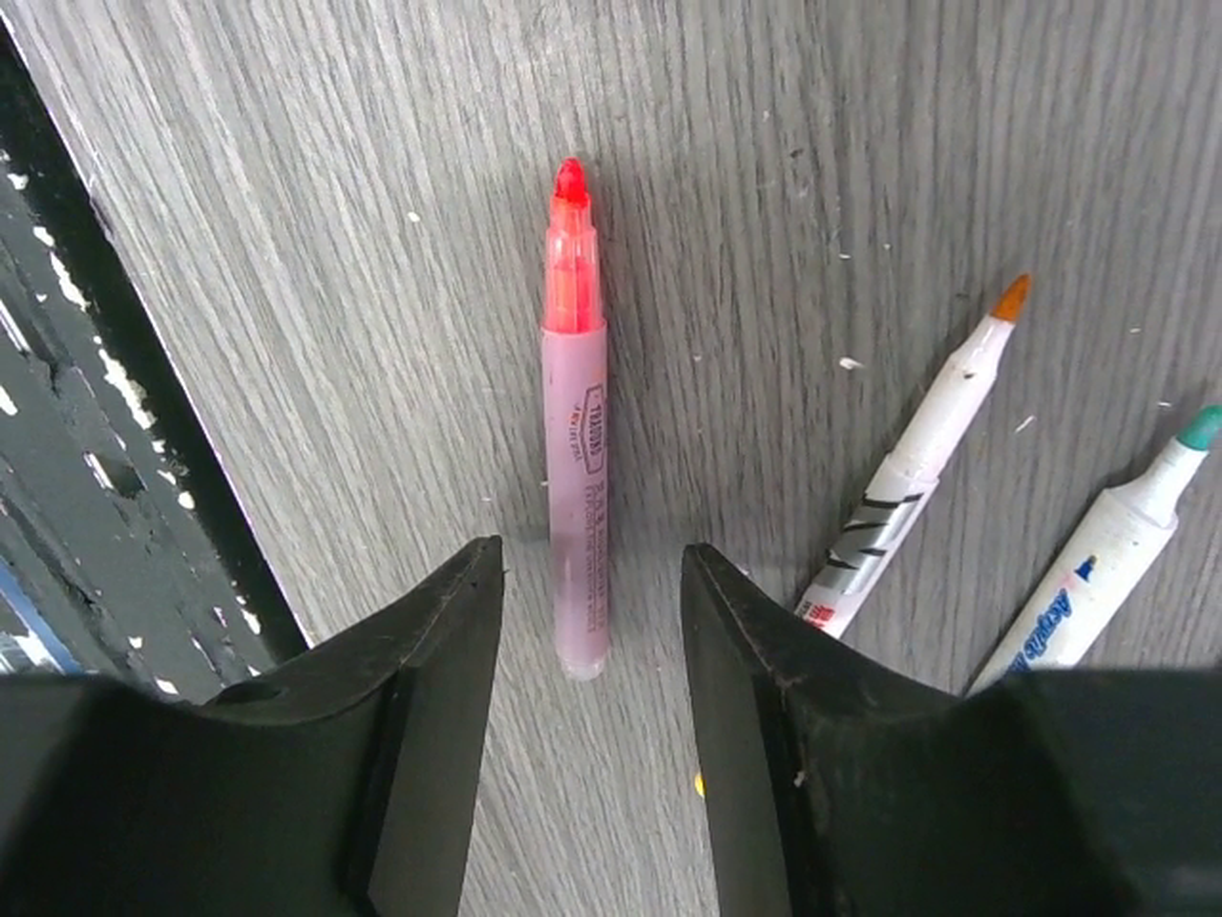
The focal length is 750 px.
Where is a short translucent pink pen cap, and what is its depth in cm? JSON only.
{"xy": [575, 306], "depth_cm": 12.0}
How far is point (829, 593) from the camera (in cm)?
14.5
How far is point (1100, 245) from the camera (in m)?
0.113
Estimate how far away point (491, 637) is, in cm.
13.5
